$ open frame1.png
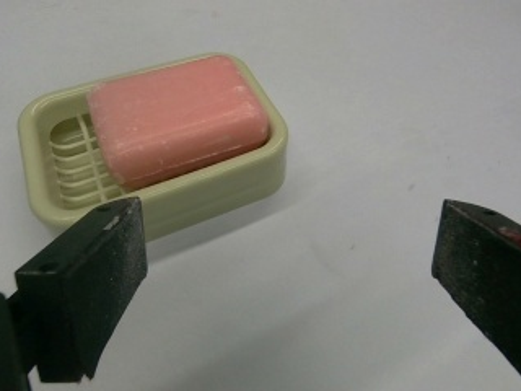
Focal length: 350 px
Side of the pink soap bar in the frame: left.
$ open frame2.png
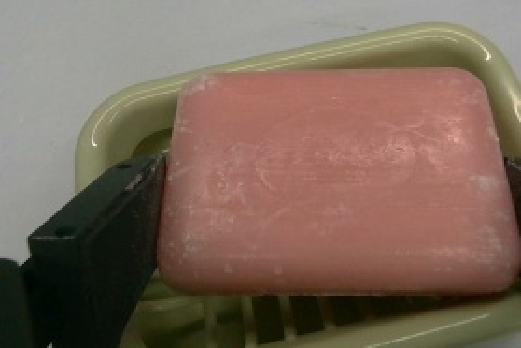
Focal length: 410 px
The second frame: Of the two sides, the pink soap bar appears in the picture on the right.
